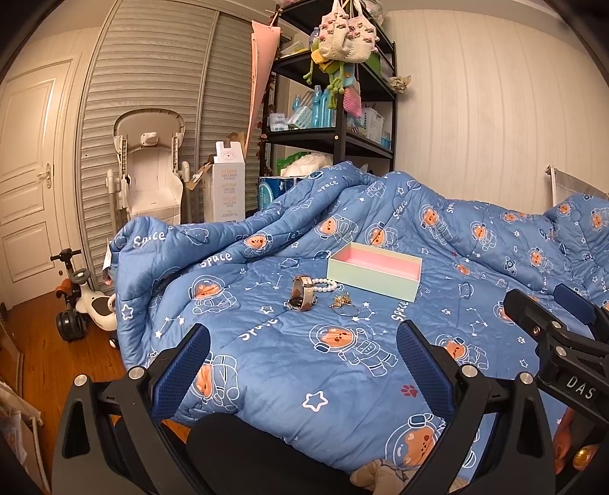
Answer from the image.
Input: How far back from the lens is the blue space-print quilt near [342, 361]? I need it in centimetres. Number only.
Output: 27.5
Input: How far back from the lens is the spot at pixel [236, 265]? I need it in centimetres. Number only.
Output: 50.1
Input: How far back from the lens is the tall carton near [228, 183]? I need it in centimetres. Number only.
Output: 74.3
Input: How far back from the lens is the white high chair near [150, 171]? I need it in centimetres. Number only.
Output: 117.2
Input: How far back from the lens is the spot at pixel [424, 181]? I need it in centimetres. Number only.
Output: 140.3
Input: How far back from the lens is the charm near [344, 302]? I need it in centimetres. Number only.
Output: 43.0
